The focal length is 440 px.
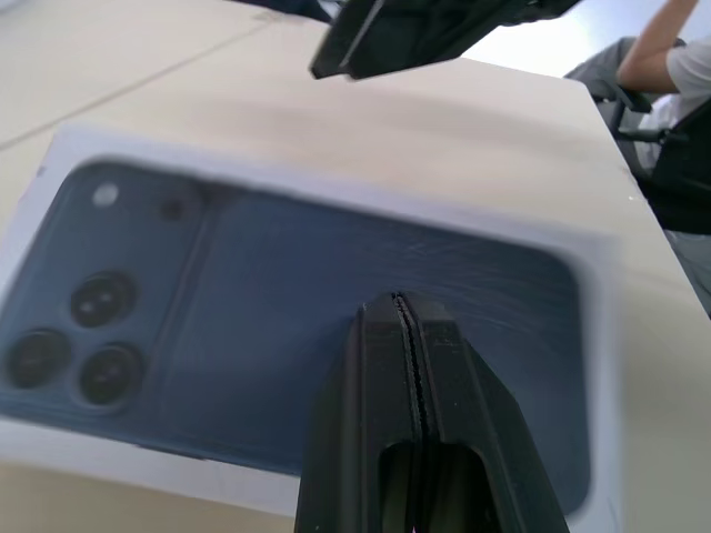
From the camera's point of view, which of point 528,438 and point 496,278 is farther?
point 496,278

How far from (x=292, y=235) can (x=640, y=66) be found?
3.784 feet

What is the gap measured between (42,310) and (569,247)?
0.451 feet

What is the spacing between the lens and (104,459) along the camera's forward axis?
93mm

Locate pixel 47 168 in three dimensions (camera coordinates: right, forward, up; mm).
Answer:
(-85, 119, 28)

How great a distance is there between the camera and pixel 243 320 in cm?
10.6

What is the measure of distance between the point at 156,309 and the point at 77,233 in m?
0.03

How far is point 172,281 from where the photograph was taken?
110 mm

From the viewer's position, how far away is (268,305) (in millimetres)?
108

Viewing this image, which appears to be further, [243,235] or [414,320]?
[243,235]

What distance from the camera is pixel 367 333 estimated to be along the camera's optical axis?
7.3cm

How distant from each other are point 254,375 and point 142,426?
26mm

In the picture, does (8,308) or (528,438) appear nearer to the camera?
(528,438)

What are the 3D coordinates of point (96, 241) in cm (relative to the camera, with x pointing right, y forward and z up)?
(-6.7, 11.3, 0.7)

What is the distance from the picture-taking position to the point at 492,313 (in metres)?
0.11

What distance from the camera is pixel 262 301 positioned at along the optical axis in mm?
109

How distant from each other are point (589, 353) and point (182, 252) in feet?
0.36

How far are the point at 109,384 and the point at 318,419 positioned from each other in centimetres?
6.2

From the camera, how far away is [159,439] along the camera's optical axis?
0.308 ft

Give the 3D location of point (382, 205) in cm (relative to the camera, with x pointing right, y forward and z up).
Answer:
(0.8, 12.1, 1.7)

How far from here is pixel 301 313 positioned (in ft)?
0.36
